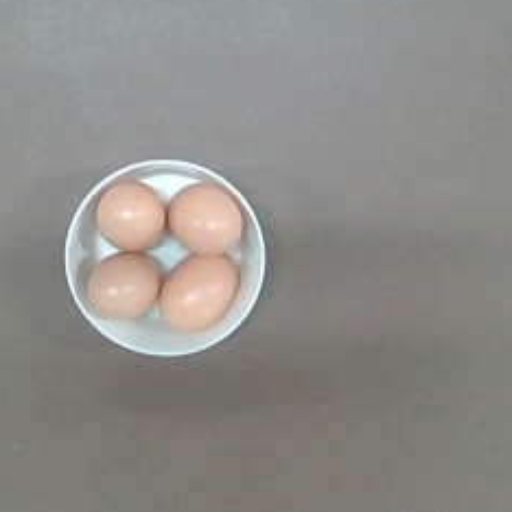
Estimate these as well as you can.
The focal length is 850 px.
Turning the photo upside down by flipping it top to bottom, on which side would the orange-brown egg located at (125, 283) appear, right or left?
left

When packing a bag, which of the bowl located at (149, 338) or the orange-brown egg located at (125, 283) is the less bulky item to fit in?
the orange-brown egg

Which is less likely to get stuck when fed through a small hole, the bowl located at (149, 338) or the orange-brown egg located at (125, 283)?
the orange-brown egg

